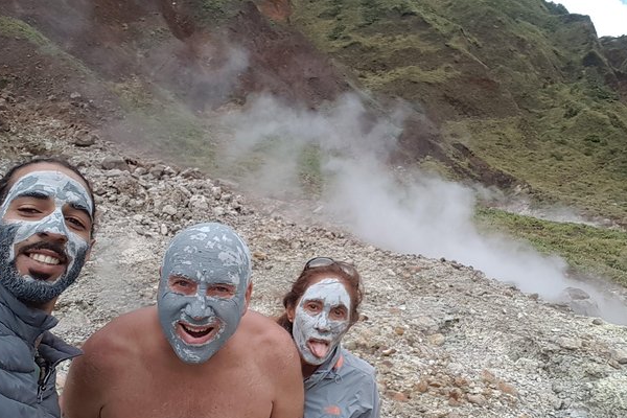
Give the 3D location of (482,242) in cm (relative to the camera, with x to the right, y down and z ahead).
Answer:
(342, 69, 1098)

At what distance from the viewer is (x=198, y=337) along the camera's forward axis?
5.21 ft

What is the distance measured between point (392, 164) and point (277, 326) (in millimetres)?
13592

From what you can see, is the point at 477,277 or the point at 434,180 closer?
the point at 477,277

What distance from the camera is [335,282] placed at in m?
2.10

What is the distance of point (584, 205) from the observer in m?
16.9

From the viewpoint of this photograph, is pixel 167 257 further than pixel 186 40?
No

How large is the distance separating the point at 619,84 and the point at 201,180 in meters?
31.5

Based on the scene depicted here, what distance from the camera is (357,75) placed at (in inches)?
890

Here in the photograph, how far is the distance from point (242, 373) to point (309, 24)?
1040 inches

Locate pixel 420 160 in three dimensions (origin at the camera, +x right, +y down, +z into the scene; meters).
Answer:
(3.25, -1.47, 16.44)

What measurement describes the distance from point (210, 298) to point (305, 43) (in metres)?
17.9

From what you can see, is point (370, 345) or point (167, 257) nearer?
point (167, 257)

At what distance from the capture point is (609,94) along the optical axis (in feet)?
98.0

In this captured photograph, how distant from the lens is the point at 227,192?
887cm

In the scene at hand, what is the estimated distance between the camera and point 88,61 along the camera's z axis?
12442mm

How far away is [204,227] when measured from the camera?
1657mm

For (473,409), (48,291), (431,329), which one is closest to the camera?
(48,291)

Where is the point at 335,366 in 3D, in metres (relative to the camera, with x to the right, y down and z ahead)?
(0.08, 0.59, 2.03)

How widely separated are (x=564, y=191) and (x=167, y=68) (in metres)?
13.5

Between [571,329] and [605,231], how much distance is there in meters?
9.87

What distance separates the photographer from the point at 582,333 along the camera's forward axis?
18.0 feet

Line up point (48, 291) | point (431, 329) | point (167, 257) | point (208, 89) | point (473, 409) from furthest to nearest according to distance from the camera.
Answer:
point (208, 89) → point (431, 329) → point (473, 409) → point (167, 257) → point (48, 291)
